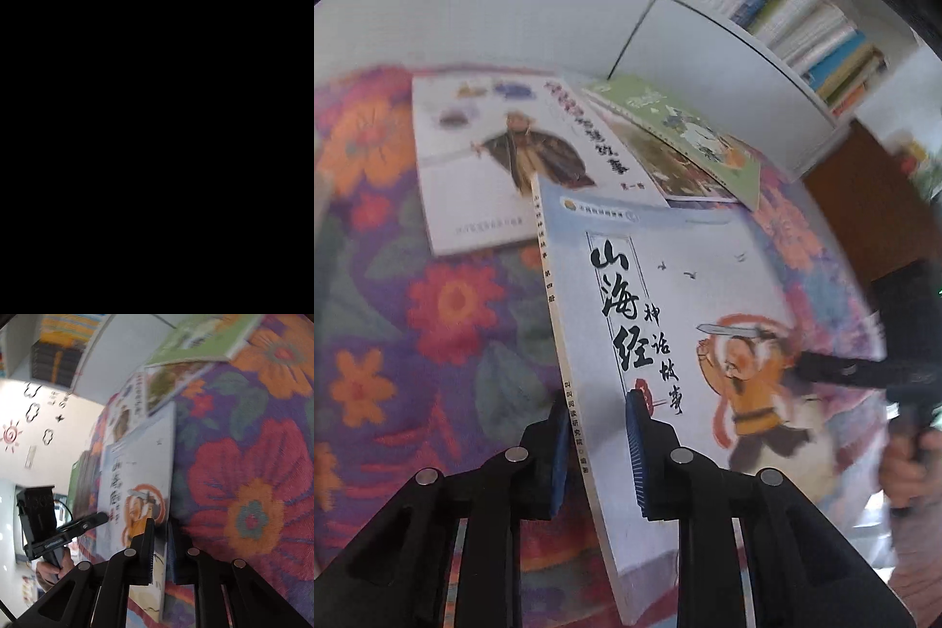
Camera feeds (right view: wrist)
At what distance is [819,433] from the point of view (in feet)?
0.673

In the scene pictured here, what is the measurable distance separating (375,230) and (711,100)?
0.538 metres

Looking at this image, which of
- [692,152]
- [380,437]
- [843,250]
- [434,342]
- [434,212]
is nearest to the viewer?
[380,437]

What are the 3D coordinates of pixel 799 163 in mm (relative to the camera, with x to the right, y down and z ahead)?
(431, -367, 571)

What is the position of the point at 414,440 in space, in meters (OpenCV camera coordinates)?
(-0.081, 0.049, 0.084)

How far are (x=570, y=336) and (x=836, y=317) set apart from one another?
0.346 metres

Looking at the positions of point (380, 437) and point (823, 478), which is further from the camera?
point (823, 478)

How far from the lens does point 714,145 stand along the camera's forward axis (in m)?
0.325

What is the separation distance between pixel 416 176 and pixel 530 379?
138mm

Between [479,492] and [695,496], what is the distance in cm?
4.9

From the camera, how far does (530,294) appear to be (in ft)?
0.445

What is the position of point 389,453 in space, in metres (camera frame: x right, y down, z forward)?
(-0.090, 0.053, 0.076)

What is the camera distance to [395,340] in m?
0.095

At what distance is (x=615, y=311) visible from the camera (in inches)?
5.54

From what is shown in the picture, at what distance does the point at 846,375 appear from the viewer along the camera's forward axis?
0.187 m

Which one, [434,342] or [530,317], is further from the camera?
[530,317]

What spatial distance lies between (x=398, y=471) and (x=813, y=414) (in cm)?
27.9

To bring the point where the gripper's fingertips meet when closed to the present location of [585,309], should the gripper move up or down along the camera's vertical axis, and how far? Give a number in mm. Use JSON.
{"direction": "up", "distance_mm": 40}

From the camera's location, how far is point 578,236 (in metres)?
0.153

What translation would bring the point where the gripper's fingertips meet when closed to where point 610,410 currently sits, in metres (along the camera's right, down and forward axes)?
(0.007, 0.003, -0.007)

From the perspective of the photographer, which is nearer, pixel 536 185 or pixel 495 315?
pixel 495 315

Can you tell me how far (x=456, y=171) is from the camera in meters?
0.141

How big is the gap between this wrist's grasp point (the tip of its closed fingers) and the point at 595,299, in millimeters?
46

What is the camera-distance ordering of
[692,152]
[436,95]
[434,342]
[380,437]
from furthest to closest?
[692,152] → [436,95] → [434,342] → [380,437]

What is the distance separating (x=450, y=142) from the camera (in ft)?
0.482

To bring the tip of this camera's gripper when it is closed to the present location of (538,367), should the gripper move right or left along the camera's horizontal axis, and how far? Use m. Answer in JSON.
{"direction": "left", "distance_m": 0.025}

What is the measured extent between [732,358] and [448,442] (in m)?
0.164
